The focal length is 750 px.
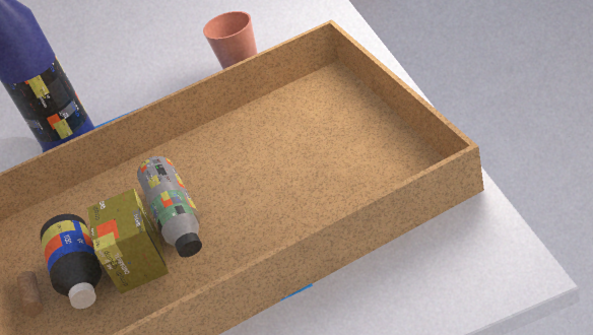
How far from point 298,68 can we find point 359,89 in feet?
0.378

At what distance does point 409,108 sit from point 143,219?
386 millimetres

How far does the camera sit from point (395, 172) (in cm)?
100.3

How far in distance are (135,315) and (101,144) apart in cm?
31.1

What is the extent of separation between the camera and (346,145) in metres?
1.068

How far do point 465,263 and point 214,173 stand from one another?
1.319 feet

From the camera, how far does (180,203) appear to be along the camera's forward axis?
0.931m

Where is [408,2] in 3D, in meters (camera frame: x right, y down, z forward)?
(0.372, -0.547, 2.464)

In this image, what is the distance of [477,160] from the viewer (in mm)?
908

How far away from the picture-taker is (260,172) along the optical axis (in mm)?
1072

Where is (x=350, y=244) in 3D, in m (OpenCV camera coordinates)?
(0.064, 0.091, 0.893)

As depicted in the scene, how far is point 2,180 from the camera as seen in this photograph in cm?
110.2

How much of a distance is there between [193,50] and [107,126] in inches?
12.20

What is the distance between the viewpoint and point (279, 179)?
105.1 centimetres

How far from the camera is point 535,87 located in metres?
1.988

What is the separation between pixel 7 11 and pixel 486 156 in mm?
1187

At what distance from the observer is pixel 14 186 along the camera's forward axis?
1115mm

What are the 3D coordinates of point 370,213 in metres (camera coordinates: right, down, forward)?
(0.086, 0.054, 0.878)
